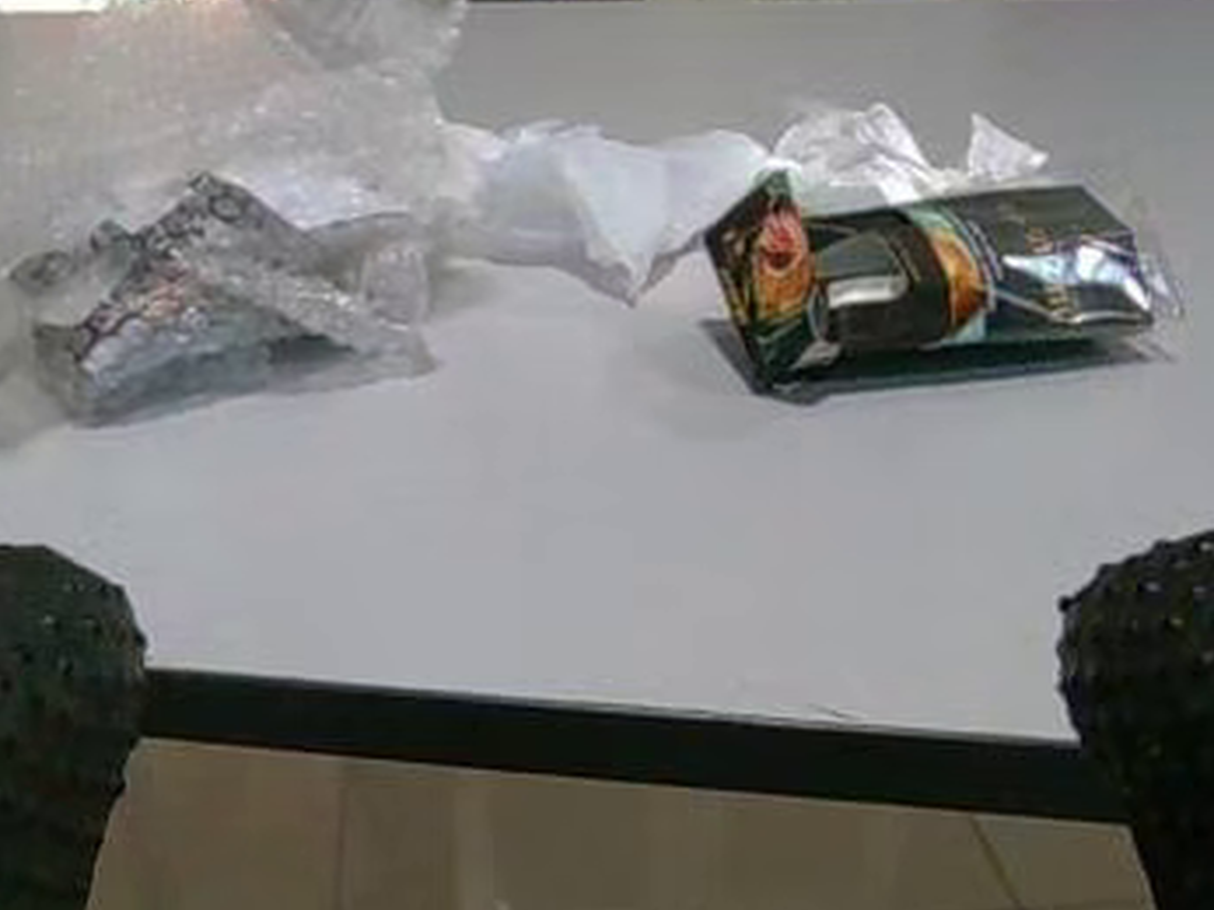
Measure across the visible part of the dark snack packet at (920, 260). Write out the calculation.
Actual size ≈ 9.4 cm
Endpoints: (721, 291), (1129, 229)
Size in the image = √((1129 − 721)² + (291 − 229)²) = 413 px
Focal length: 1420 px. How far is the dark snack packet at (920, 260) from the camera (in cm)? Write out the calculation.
Distance from the camera = focal length × actual size / size in the image = 1420 × 9.4 / 413 = 32.3 cm
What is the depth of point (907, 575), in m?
0.250
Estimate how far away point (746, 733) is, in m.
0.217
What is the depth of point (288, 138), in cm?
33.7
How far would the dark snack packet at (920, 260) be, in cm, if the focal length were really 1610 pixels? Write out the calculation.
Distance from the camera = focal length × actual size / size in the image = 1610 × 9.4 / 413 = 36.6 cm
